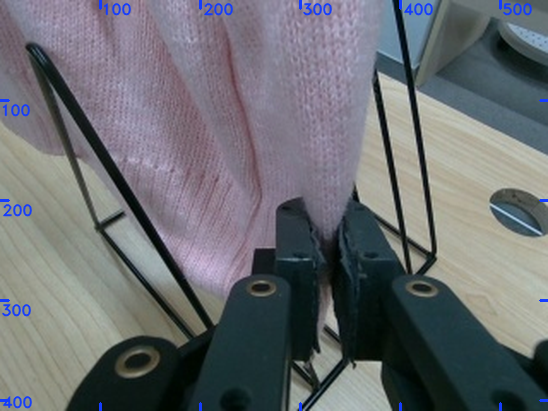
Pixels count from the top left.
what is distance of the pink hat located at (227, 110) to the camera Maybe 11.4 cm.
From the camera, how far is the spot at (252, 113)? It's about 10.8 cm away.
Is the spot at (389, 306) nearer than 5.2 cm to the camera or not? No
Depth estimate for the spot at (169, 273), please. Its depth is about 25.6 cm.
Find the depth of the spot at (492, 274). Maybe 25.6 cm.
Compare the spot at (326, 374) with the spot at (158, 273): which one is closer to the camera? The spot at (326, 374) is closer to the camera.
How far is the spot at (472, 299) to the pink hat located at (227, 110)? ~21.7 cm
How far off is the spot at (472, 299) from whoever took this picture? Close to 24.4 cm.
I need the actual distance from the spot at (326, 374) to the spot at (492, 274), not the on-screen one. Somewhere around 13.9 cm.
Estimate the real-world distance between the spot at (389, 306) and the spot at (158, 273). The distance is about 21.4 cm.
